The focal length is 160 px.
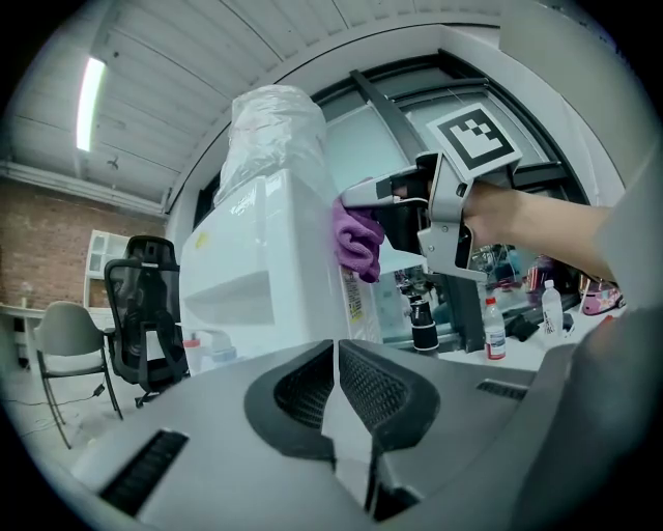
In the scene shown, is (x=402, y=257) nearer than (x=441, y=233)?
No

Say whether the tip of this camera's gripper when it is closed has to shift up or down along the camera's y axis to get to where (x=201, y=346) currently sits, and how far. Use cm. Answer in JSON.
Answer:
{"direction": "down", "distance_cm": 6.2}

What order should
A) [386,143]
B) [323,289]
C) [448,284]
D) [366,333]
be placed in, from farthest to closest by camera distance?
[386,143], [448,284], [366,333], [323,289]

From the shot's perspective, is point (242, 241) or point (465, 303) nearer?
point (242, 241)

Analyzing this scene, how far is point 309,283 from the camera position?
4.69 inches

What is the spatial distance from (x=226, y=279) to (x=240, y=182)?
20.0cm

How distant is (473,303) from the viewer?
1.551ft

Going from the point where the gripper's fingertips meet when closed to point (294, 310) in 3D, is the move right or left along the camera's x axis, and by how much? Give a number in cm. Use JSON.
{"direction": "left", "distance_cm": 3.5}

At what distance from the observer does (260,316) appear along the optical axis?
0.160m

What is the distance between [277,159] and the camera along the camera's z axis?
234 mm

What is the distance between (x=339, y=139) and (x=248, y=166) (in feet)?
3.389

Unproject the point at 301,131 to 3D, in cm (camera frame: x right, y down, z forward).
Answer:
(-6.6, -28.6, 27.0)

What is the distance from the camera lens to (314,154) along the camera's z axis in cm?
29.0

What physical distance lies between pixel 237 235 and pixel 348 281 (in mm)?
139

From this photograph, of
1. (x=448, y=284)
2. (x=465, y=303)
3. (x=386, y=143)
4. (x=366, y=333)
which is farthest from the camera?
(x=386, y=143)

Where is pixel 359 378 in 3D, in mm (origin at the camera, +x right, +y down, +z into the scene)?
(16, 68, 82)

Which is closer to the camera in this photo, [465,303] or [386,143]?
[465,303]

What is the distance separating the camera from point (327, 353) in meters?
0.095

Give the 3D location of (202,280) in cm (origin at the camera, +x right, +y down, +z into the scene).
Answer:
(-16.3, 1.9, 16.2)

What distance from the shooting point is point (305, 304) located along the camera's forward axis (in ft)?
0.354

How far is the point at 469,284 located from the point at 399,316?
1.966 ft

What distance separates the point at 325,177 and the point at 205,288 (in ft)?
1.019

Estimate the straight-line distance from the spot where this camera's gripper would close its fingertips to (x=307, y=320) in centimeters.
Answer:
3.0

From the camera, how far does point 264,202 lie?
0.129m

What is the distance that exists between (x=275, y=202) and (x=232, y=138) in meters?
0.342

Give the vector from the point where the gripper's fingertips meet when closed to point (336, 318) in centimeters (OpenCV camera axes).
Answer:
(-0.5, 0.0, 4.0)

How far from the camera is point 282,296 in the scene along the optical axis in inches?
4.32
